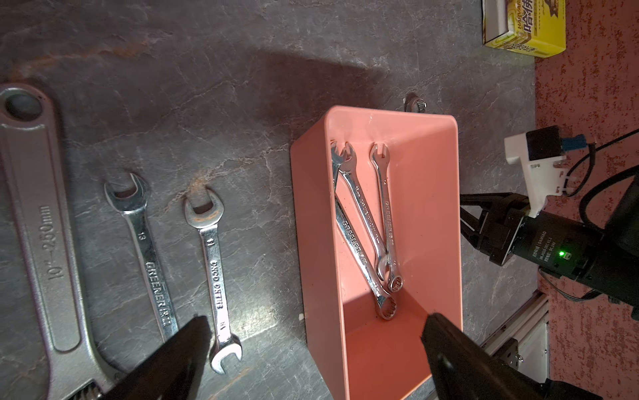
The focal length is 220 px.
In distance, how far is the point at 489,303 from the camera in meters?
0.453

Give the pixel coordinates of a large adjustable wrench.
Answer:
(34, 225)

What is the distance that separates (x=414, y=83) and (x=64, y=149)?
37.1 cm

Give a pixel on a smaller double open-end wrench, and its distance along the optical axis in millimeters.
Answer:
[214,270], 191 millimeters

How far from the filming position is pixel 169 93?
17.6 cm

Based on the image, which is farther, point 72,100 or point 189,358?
point 72,100

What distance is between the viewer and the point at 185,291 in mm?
186

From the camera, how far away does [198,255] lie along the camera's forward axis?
0.189m

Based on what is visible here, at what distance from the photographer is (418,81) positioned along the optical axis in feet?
1.054

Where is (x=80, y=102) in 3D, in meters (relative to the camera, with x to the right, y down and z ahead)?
(-0.161, -0.061, 0.151)

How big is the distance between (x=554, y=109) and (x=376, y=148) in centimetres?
59.0

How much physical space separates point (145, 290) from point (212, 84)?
0.164m

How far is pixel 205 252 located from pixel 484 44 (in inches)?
21.25

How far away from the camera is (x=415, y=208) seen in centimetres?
26.9

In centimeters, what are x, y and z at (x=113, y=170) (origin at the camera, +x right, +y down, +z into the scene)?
(-14.6, -1.9, 16.1)

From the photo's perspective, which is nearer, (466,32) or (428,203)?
(428,203)

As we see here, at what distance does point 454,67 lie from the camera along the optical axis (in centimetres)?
36.2

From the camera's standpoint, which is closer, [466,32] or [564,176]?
[564,176]

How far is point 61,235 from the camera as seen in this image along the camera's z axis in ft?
0.471
